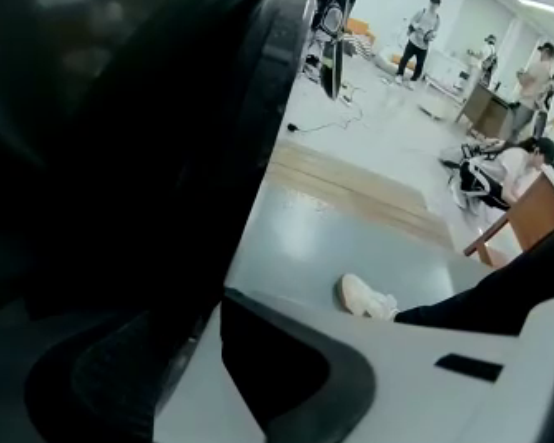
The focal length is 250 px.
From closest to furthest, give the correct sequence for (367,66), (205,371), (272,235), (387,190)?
(205,371) → (272,235) → (387,190) → (367,66)

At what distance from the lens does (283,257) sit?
0.85 metres

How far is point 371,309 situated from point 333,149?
1414 millimetres

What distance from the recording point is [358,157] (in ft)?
6.43

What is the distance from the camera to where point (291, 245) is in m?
0.89

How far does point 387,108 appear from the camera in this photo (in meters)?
2.93

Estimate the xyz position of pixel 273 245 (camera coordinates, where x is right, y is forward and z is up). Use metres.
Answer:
(-0.010, 0.869, -0.081)

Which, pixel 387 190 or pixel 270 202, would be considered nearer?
pixel 270 202

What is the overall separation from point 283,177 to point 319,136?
93.0 cm

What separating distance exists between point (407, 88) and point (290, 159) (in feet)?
12.49

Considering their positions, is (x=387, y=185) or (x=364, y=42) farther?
(x=364, y=42)

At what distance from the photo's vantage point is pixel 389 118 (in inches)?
107.43

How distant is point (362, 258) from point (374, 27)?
17.909ft

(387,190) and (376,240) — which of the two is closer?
(376,240)

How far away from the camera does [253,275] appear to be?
0.78m

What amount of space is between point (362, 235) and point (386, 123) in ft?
6.85

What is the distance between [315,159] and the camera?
1.60m

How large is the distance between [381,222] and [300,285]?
662 mm

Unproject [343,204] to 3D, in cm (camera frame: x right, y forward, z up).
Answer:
(32.9, 128.4, 8.1)

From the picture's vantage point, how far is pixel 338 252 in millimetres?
936

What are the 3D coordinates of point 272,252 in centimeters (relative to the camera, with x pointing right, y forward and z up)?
(-1.5, 85.0, -10.2)

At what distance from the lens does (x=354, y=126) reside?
2311 mm

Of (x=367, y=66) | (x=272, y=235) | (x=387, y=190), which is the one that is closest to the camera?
(x=272, y=235)
